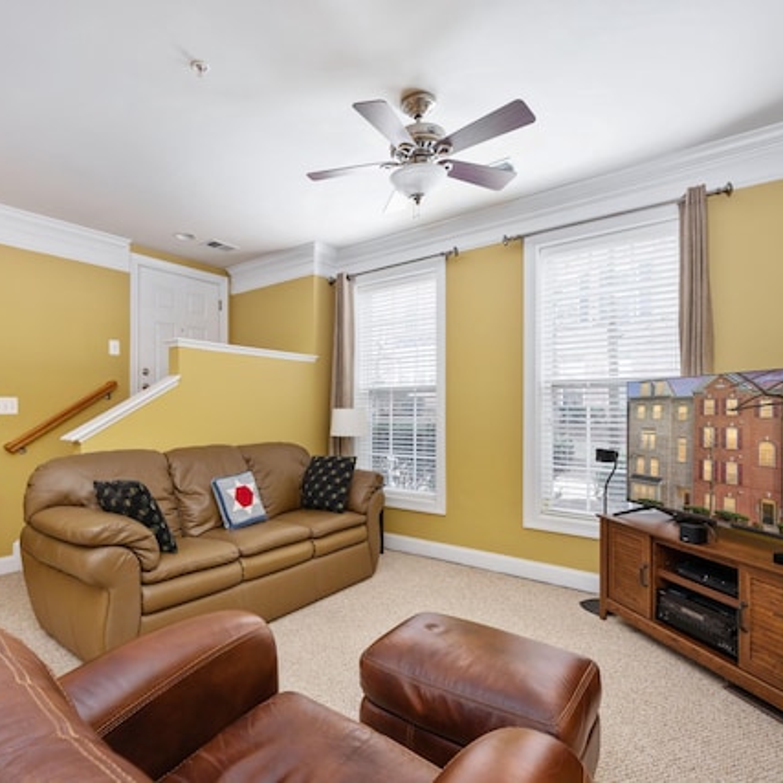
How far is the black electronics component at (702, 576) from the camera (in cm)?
252.7
